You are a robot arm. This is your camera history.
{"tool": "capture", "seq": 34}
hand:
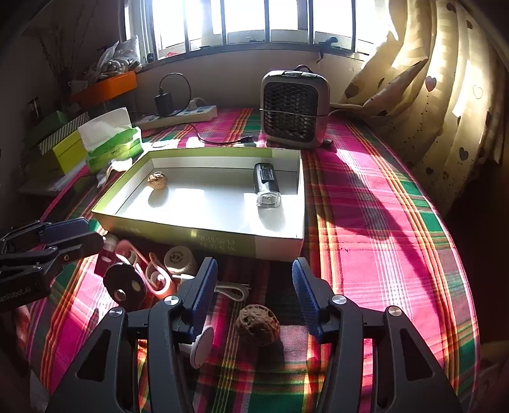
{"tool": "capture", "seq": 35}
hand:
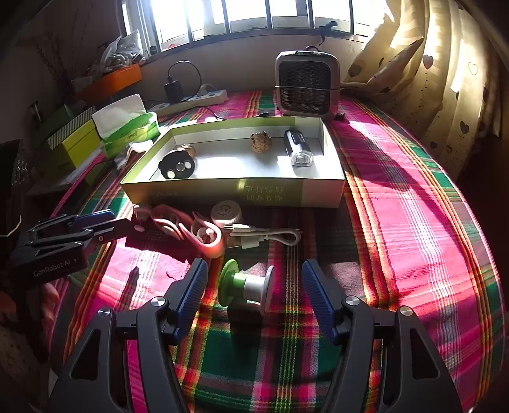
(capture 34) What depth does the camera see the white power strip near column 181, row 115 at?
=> Approx. 0.46 m
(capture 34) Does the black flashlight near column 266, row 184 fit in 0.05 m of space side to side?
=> Yes
